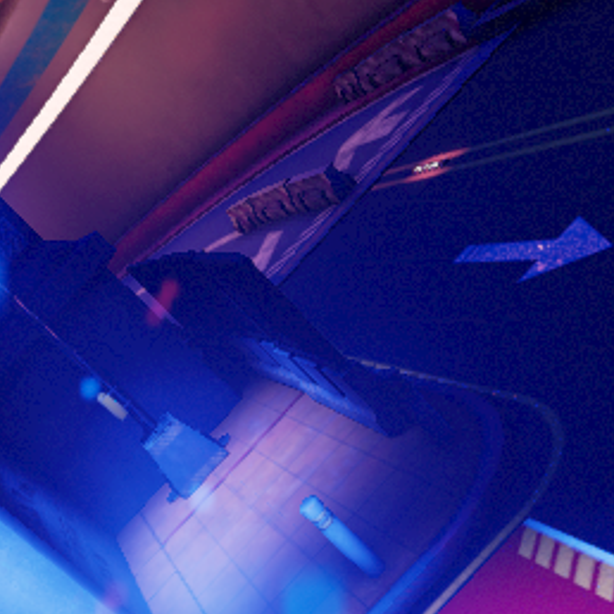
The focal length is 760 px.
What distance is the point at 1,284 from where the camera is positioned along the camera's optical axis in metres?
11.2

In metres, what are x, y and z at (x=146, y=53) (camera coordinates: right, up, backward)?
(-7.00, 10.38, -33.30)

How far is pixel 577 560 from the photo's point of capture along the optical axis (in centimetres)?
648

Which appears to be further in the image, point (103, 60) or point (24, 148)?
point (24, 148)

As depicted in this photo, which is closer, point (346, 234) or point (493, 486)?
point (493, 486)

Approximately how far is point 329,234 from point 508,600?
12614mm

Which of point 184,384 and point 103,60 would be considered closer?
point 184,384

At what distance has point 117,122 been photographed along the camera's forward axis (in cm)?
3650

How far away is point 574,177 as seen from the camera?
39.4 feet

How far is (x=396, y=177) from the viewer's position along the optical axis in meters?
18.1

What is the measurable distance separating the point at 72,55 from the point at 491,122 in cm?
2396

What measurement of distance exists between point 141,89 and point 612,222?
28.1m

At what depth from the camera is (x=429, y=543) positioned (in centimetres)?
745

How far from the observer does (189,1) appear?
30513 mm

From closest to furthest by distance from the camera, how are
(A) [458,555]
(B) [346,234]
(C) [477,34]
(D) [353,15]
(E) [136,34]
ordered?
1. (A) [458,555]
2. (B) [346,234]
3. (C) [477,34]
4. (D) [353,15]
5. (E) [136,34]

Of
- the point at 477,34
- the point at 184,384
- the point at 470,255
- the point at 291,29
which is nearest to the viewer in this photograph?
the point at 470,255

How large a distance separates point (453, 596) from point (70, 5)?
30974mm

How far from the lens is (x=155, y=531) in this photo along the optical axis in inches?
468

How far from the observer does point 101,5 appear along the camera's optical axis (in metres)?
32.0

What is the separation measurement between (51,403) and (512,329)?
7.26 metres

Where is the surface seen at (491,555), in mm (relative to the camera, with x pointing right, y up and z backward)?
(1604, -2274, -7100)

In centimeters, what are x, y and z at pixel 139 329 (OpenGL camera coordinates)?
(-293, -40, -1298)

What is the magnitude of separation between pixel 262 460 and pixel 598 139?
6524mm
